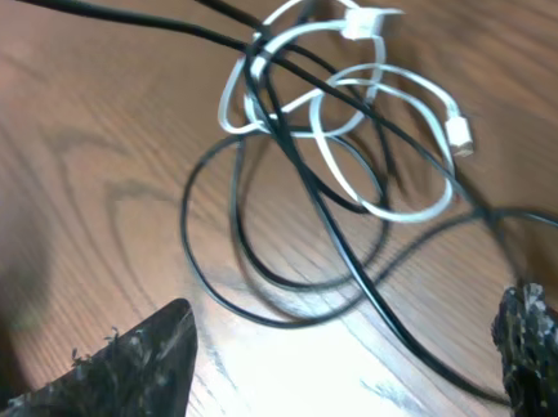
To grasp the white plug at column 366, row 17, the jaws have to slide right.
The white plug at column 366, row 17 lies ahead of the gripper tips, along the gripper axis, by 0.257 m.
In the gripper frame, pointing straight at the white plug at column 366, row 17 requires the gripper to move up.
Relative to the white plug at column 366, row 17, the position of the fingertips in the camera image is lower.
